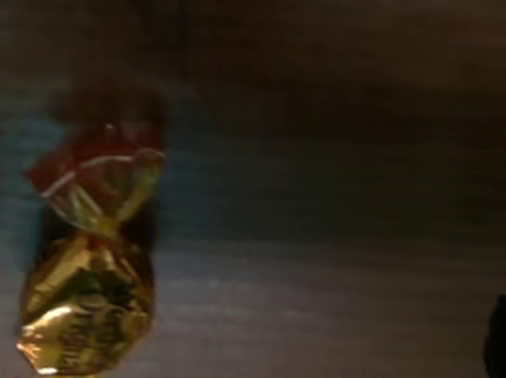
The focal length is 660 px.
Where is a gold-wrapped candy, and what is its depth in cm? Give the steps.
Pixel: (87, 289)
Opposite edges: (29, 277), (153, 286)
Size in pixels = sqrt((153 - 29)^2 + (286 - 277)^2) = 124 px
Actual size: about 1.9 cm
Depth = focal length * actual size / size in pixels = 660 * 1.9 / 124 = 10.1 cm
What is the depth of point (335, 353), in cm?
12.5
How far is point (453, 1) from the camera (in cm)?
9.8
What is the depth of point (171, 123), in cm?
10.4
